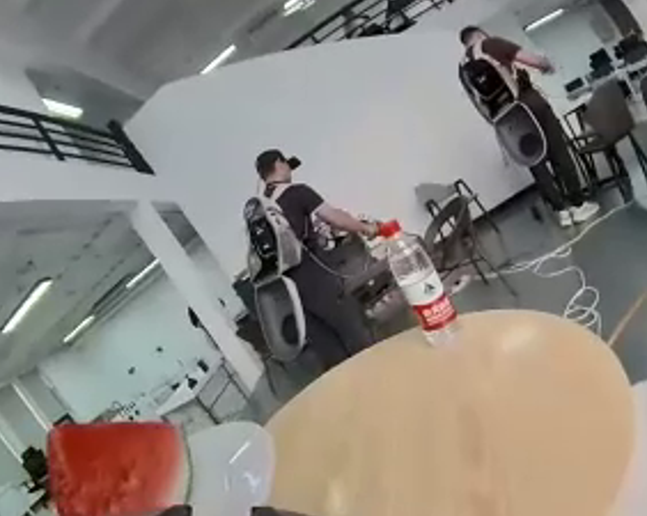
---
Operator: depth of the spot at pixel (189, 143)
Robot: About 3.96 metres.
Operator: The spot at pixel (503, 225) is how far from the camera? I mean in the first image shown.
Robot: About 3.44 metres.
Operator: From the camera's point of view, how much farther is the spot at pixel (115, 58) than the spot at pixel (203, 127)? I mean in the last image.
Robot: About 1.50 metres.
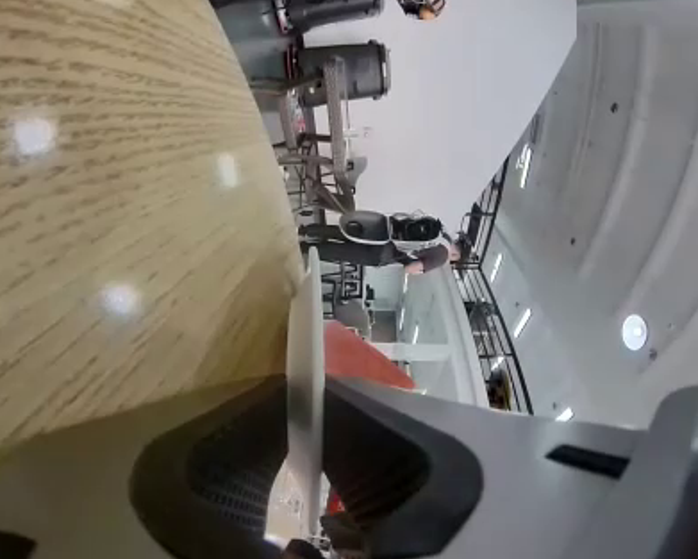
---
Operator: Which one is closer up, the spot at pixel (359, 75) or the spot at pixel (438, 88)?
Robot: The spot at pixel (359, 75).
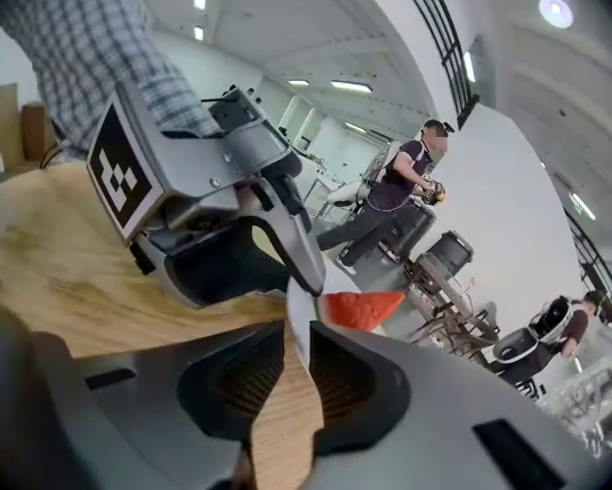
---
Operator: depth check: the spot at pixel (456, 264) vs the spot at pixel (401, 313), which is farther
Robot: The spot at pixel (456, 264).
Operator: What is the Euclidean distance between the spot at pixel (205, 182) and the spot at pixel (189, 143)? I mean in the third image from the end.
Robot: About 0.51 metres.
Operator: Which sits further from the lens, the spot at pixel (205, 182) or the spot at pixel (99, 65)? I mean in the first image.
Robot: The spot at pixel (99, 65).
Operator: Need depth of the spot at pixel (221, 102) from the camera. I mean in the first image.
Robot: About 3.86 metres.
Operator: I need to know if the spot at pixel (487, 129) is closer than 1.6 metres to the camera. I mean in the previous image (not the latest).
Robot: No.
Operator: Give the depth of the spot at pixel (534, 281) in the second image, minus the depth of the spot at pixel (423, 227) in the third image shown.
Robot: 3.48 metres.
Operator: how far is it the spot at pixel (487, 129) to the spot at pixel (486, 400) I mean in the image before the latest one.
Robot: About 3.57 metres.
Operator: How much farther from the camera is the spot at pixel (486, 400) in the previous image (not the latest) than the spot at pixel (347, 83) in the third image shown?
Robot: 1.08 metres.
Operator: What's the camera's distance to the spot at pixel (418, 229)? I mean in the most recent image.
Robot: About 2.41 metres.
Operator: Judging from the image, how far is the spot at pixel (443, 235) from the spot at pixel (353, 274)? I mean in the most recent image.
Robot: About 1.64 metres.
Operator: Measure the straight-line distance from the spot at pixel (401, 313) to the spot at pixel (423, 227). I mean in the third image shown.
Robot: About 1.47 metres.
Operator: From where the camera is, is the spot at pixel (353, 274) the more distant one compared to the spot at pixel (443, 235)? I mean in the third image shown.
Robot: No.
